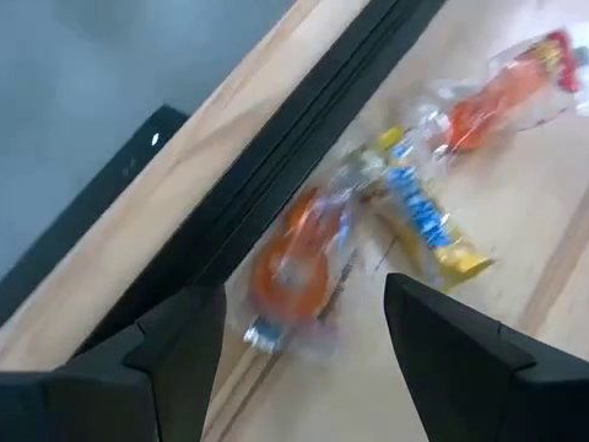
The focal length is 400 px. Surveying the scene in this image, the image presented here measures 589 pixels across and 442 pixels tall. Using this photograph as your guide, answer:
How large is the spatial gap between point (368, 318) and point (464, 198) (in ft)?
0.180

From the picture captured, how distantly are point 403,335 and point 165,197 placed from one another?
0.077 metres

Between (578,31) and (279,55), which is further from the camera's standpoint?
(578,31)

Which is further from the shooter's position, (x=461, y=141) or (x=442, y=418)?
(x=461, y=141)

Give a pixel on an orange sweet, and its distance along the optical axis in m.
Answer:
[296, 257], 0.128 m

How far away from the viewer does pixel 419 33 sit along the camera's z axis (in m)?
0.149

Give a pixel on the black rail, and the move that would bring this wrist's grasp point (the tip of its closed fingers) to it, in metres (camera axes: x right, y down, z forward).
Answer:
(284, 146), offset (-0.008, -0.044, 0.017)

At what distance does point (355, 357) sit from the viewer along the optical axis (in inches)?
5.03

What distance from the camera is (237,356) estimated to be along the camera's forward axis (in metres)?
0.122

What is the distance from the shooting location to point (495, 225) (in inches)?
5.62

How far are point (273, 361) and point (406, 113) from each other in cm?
9.7

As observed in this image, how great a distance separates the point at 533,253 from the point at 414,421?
0.234 feet

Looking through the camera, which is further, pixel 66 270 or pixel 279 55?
pixel 279 55

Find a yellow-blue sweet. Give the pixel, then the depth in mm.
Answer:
(426, 221), 122 mm

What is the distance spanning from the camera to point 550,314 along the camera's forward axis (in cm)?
14.0

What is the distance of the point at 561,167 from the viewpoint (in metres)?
0.150

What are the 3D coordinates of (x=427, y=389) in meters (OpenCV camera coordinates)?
(0.028, 0.036, 0.085)

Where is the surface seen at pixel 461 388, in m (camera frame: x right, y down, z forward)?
(0.030, 0.030, 0.073)

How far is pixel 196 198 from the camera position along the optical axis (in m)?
0.119

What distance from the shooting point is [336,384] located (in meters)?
0.125
